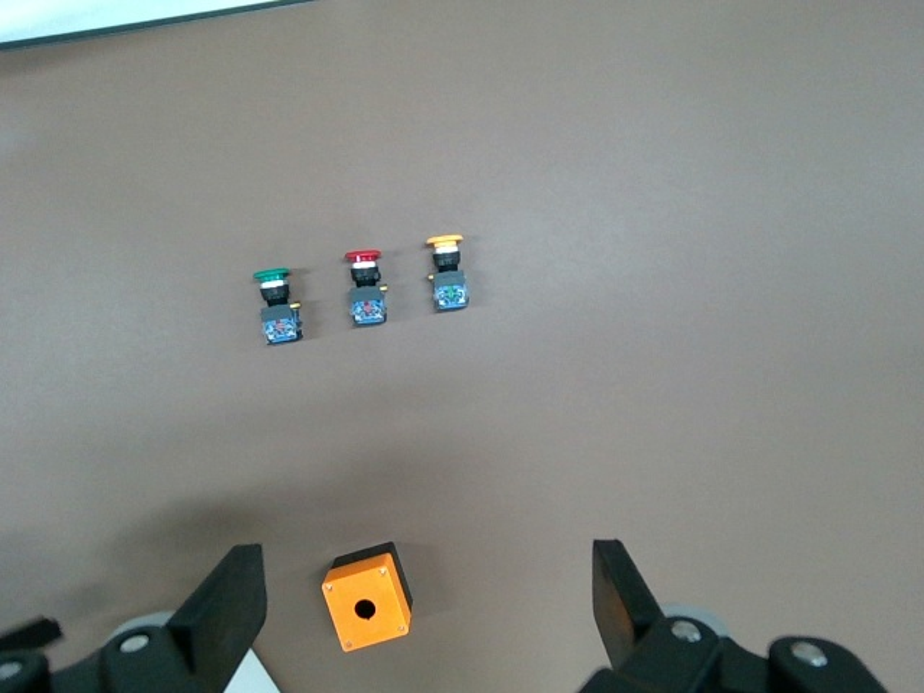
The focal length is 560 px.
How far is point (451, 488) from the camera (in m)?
0.63
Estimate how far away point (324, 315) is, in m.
0.62
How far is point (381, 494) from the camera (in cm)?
63.3
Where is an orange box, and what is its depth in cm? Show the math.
Pixel: (367, 596)
Edges: (355, 558), (381, 642)
Apparent size = sqrt((381 - 355)^2 + (642 - 558)^2) = 88 px
Real size ≈ 8.9 cm
Distance from the camera = focal length * real size / apparent size = 560 * 8.9 / 88 = 56.6 cm
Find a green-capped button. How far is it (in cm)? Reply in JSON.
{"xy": [276, 306], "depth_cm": 58.4}
